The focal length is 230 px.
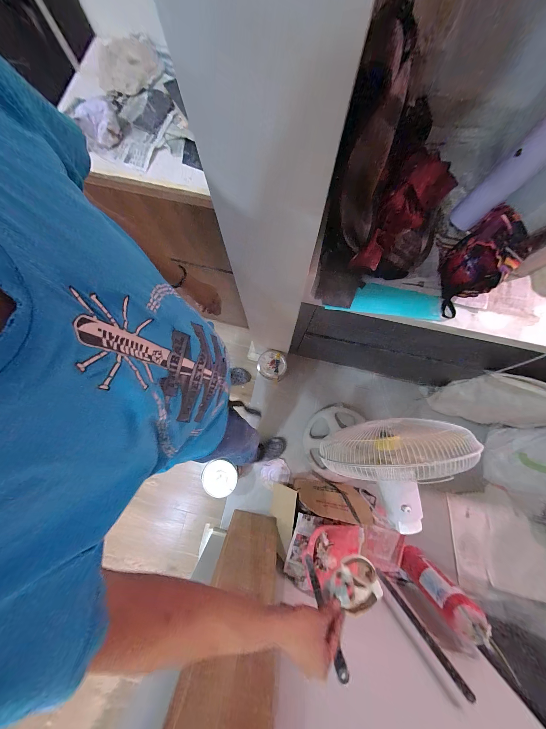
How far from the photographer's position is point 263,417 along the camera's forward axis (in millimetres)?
1405

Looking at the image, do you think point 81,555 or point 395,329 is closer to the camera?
point 81,555

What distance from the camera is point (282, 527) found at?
1208mm

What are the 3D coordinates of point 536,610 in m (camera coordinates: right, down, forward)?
(1.350, 1.258, 1.191)

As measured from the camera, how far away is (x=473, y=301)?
2.016ft

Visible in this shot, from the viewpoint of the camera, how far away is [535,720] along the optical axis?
0.696 m

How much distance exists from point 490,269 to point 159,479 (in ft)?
5.649

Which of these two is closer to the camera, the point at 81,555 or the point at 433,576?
the point at 81,555

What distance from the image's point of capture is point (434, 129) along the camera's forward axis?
66.0cm

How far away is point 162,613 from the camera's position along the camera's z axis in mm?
313

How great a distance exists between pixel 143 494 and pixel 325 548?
1038 millimetres

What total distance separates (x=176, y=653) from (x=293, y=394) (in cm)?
116.6

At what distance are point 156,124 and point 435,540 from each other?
82.57 inches

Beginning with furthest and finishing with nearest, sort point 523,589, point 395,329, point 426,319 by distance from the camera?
point 523,589
point 395,329
point 426,319

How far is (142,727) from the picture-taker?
43.53 inches

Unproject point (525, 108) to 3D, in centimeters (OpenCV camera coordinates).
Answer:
(62.9, -63.6, 57.9)

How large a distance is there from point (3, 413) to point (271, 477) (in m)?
1.337

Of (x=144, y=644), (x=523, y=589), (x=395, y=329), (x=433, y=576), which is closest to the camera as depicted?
(x=144, y=644)

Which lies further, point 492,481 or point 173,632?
point 492,481

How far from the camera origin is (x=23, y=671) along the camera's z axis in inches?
6.88

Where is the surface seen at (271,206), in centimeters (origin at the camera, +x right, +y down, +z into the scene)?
(-0.2, -24.9, 36.7)

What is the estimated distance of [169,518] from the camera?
4.234 ft

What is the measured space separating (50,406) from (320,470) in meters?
1.342
